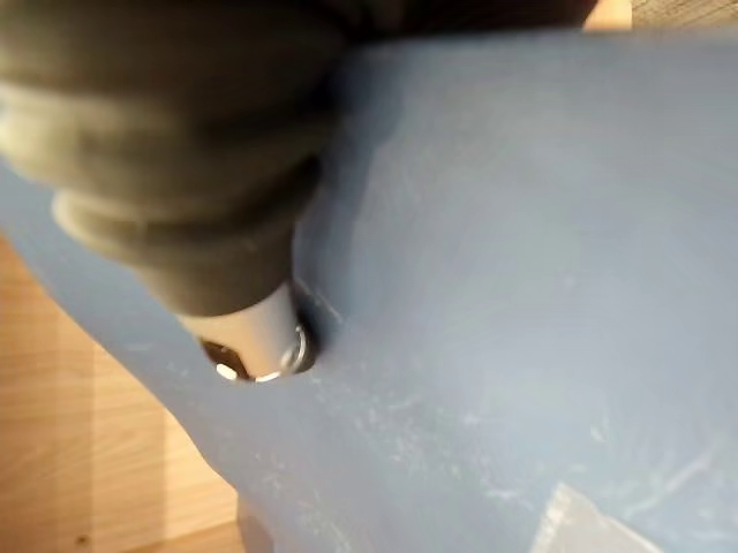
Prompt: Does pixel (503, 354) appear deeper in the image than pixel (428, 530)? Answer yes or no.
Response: no

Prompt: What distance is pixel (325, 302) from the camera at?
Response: around 101 mm

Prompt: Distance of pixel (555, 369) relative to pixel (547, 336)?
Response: around 7 mm

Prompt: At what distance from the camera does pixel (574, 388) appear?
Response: around 73 mm

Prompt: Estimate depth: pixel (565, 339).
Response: around 70 mm

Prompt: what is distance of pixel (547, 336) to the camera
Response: around 72 mm

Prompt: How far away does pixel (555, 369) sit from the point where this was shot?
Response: around 73 mm

